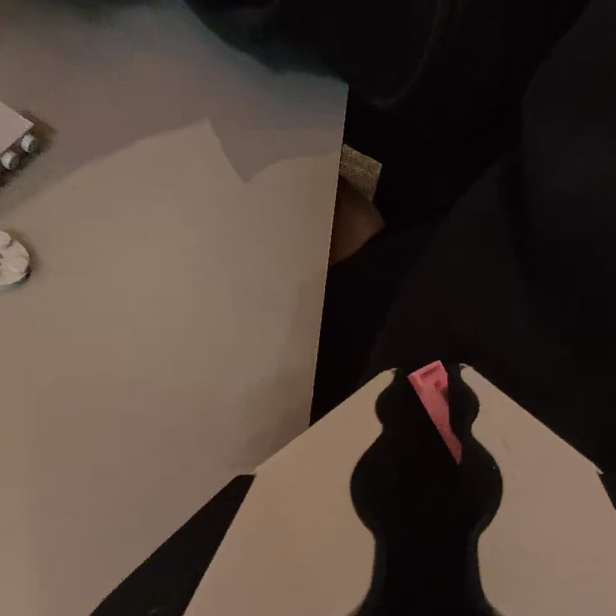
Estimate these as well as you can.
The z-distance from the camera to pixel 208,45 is 24.0 cm.
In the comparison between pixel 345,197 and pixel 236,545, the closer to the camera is pixel 236,545.
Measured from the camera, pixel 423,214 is 27.7 cm away.
